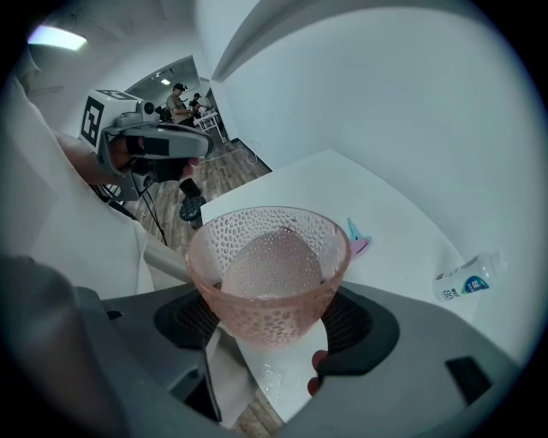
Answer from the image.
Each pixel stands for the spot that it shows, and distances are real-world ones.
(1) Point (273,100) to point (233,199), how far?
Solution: 909 mm.
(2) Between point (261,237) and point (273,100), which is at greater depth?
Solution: Point (273,100).
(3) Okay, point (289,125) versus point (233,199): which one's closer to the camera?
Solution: Point (233,199).
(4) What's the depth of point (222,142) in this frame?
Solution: 2983 mm.
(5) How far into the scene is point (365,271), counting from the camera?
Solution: 232 mm.
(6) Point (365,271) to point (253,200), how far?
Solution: 361 mm.
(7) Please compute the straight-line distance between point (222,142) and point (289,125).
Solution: 2920 mm.
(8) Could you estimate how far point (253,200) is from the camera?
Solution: 415 mm.
